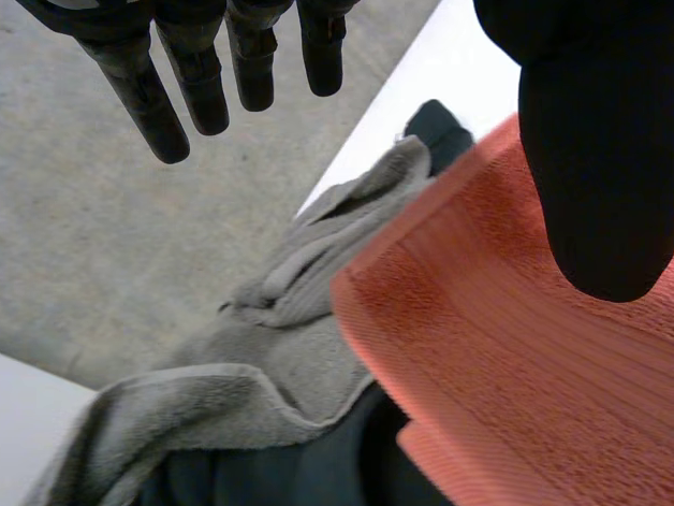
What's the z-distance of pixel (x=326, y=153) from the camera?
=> 59 centimeters or so.
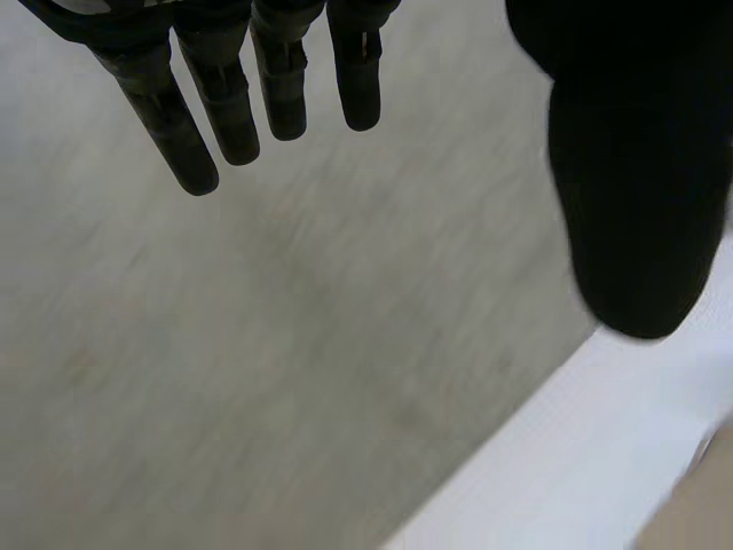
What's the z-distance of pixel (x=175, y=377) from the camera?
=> 55 centimeters or so.
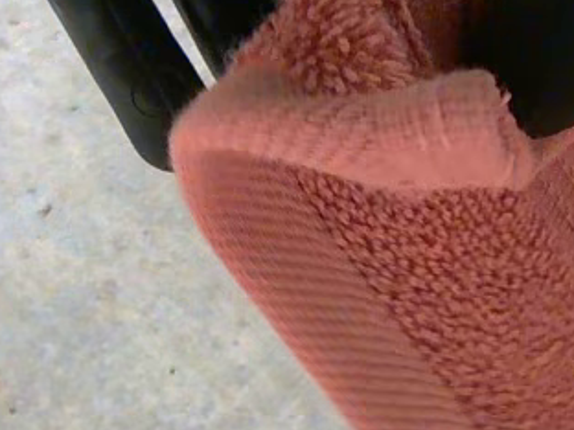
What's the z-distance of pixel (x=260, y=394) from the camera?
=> 64 centimeters or so.
